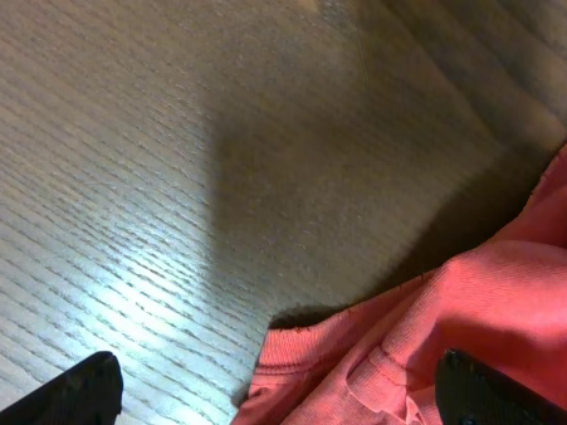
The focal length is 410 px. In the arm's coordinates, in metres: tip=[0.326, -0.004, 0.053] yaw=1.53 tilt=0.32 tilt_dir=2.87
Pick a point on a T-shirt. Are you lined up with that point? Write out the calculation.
T-shirt: pixel (555, 301)
Spot straight below the gripper: (264, 290)
Gap right in the picture ~ 0.093 m
Gap up in the picture ~ 0.006 m (measured in the arm's xy plane; from this camera angle, the point appears below the landing spot)
Picture right, in the arm's axes = (cos(yaw), sin(yaw)) = (cos(1.53), sin(1.53)) = (0.041, 0.999)
Picture up, in the arm's axes = (-sin(yaw), cos(yaw)) = (-0.999, 0.041)
Move = gap right * picture right + gap up * picture up = 0.093 * (0.041, 0.999) + 0.006 * (-0.999, 0.041) = (-0.002, 0.093) m
Target = tip + move = (0.326, -0.004) + (-0.002, 0.093) = (0.324, 0.089) m
Distance to move = sqrt((-0.002)**2 + 0.093**2) = 0.093 m
Lined up (within 0.02 m)? 0.093 >= 0.02, so no
